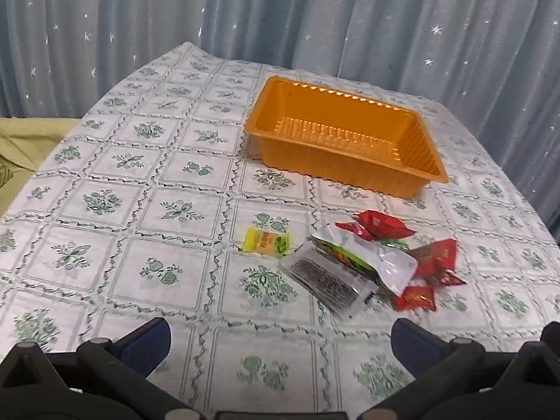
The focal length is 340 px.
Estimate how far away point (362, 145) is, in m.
0.541
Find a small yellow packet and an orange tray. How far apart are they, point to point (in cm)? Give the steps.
Small yellow packet: at (258, 241), depth ≈ 34.6 cm
Orange tray: at (341, 137), depth ≈ 54.8 cm
Difference in the image plane ≈ 21.4 cm
Depth difference = 54.8 - 34.6 = 20.2 cm
Straight-line distance = √(difference in the image plane² + depth difference²) = √(21.4² + 20.2²) = 29.4 cm
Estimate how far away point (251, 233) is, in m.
0.350
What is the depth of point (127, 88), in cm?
57.6
